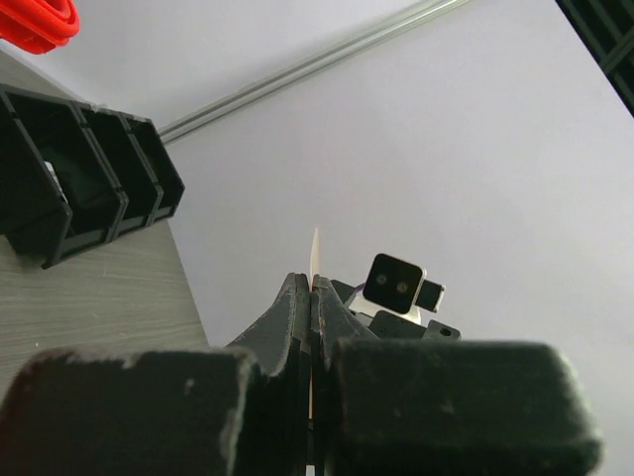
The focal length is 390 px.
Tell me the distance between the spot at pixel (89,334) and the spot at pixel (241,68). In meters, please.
Approx. 0.588 m.

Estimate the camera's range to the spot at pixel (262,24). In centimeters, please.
Approx. 71.0 cm.

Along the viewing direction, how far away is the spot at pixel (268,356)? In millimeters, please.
Approx. 76 mm.

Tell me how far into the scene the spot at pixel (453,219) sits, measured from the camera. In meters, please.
Approx. 0.735 m.

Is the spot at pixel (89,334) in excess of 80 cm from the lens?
No.

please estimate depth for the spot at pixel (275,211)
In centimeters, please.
Approx. 80.1 cm.

